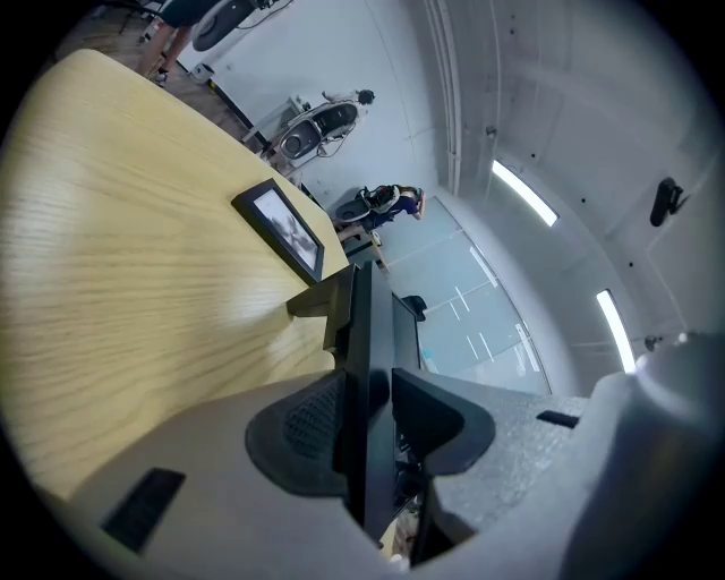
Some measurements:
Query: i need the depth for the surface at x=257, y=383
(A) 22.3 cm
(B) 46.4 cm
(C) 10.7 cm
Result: C
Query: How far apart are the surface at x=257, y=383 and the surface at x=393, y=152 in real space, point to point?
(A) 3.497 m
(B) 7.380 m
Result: A
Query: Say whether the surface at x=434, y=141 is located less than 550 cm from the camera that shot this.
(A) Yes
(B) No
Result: A
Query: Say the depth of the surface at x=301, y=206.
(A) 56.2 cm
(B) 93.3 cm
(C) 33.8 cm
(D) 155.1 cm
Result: C
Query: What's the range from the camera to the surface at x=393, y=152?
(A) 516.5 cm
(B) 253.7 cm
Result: B
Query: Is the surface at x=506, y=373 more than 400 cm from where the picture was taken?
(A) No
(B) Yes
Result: A
